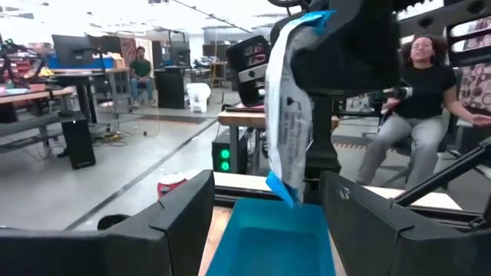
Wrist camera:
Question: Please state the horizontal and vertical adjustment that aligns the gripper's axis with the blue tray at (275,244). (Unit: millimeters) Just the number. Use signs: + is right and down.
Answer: +46, +318

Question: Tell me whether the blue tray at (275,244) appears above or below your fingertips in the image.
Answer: below

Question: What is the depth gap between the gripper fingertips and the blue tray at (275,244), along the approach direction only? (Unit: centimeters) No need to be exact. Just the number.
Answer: 31

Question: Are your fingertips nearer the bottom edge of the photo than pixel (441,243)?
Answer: no

